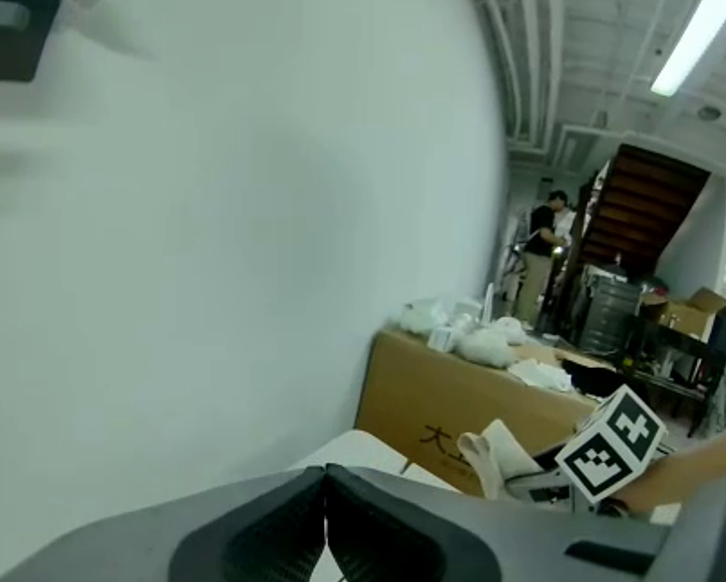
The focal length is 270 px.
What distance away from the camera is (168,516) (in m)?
0.05

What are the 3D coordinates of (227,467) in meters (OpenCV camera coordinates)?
(-0.237, 0.319, 0.387)

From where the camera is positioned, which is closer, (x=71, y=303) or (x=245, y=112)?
(x=71, y=303)

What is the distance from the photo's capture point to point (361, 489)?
7.8 centimetres

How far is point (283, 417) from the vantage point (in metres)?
0.51

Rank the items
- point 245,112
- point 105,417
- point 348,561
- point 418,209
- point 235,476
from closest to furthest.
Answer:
point 348,561 → point 105,417 → point 245,112 → point 235,476 → point 418,209

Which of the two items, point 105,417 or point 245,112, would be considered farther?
point 245,112

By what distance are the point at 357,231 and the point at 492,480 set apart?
0.52m

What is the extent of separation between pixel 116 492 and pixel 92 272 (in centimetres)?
30.1

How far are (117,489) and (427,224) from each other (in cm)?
108.8

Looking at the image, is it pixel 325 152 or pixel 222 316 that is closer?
pixel 222 316

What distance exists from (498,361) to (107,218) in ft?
2.58

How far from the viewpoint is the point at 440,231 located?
1.16 meters

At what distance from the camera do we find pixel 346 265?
0.59 meters

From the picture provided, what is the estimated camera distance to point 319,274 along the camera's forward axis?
1.696 feet

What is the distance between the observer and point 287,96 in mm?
358

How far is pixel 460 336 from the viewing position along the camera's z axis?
72.0 cm

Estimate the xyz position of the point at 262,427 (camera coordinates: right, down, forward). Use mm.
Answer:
(-189, 263, 455)

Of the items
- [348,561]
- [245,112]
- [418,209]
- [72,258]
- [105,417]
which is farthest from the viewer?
[418,209]

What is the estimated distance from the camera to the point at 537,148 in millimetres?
2954

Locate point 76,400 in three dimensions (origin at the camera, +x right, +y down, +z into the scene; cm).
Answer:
(-30.3, 10.9, 17.8)

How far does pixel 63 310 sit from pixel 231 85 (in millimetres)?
321

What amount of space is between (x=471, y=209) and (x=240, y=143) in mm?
1582
